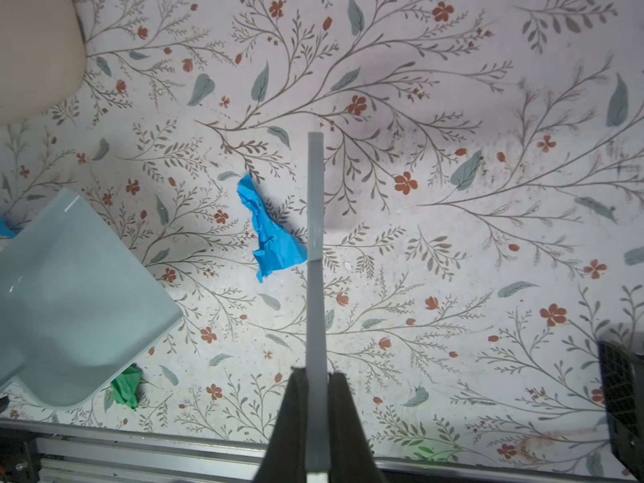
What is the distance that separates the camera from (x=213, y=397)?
1.009ft

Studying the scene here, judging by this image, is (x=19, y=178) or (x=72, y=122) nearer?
(x=72, y=122)

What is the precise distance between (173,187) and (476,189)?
0.942 ft

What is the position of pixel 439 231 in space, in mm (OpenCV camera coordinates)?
(103, -9, 238)

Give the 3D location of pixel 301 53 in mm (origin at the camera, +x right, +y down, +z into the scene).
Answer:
(-18, -155, 234)

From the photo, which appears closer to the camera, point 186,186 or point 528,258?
point 528,258

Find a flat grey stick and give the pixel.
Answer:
(314, 200)

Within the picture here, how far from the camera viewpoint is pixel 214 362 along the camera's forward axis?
300 mm

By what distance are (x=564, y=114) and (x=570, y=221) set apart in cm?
7.9

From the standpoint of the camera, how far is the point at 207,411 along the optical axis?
0.313 m

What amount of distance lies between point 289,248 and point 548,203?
22.1 cm

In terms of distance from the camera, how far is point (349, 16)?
0.732 feet

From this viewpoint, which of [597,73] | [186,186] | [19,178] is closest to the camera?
[597,73]

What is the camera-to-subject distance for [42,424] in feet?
1.201

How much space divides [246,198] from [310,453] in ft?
0.723

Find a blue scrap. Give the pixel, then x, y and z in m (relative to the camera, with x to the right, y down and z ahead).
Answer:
(269, 234), at (-0.051, -0.007, 0.261)

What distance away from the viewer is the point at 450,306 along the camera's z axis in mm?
246

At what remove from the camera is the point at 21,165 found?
1.003 ft

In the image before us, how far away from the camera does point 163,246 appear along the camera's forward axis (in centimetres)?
28.9
